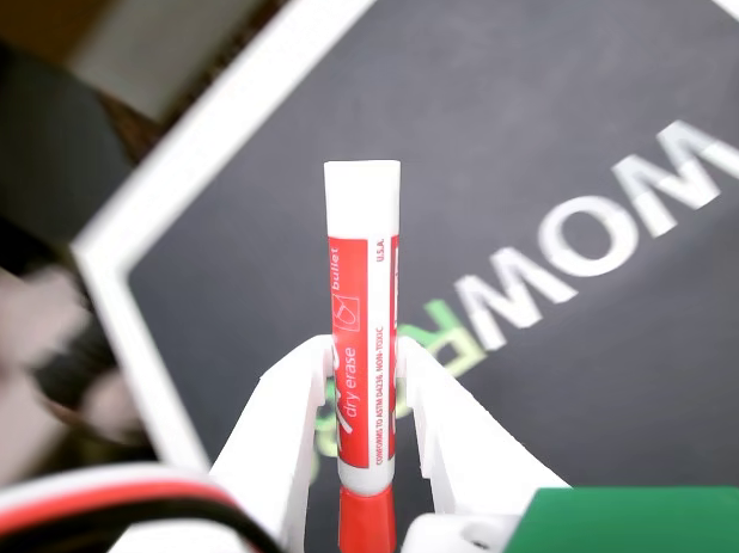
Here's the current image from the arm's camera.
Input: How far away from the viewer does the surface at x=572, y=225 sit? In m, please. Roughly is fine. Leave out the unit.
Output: 0.18
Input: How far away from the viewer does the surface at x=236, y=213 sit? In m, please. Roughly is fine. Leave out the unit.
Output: 0.29
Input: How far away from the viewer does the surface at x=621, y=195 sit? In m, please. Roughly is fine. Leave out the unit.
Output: 0.17
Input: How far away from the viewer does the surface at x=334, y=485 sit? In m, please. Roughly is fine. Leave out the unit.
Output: 0.22
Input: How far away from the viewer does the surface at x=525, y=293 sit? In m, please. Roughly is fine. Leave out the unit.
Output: 0.18
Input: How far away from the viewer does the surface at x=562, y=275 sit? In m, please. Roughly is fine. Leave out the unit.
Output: 0.17
